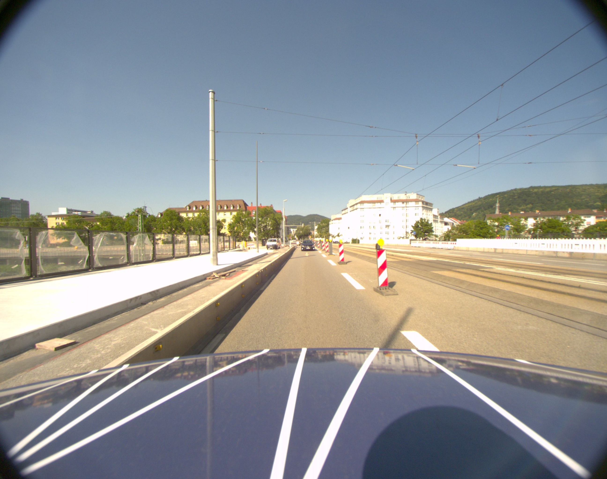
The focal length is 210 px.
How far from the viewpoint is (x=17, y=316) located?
4.40 m

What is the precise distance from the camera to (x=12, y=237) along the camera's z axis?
23.0 ft

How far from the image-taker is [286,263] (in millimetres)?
15149

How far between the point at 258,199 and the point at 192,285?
53.0 feet

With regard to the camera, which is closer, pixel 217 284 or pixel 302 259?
pixel 217 284

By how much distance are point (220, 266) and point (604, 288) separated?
47.5ft

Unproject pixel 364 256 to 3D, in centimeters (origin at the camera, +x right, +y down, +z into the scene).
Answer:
(457, 115, 1634)

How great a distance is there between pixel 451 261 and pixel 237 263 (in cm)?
1325

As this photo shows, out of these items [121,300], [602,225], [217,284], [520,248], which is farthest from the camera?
[602,225]

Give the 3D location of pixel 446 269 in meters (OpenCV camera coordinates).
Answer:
(6.40, 1.24, 9.59)

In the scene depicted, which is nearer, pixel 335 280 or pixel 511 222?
pixel 335 280

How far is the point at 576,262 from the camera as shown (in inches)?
537

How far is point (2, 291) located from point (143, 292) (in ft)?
13.4

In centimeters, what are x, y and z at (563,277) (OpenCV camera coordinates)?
(911, 124, 750)

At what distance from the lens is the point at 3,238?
6737mm

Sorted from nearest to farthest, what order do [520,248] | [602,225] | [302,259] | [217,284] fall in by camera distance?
1. [217,284]
2. [302,259]
3. [520,248]
4. [602,225]

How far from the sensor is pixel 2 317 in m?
4.31

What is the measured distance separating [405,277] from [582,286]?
14.8ft

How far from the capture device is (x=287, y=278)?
9.11 metres

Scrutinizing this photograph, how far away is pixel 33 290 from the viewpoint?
6486mm

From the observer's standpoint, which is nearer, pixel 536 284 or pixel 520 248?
pixel 536 284

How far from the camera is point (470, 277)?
7.43 m

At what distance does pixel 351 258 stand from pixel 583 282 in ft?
38.3
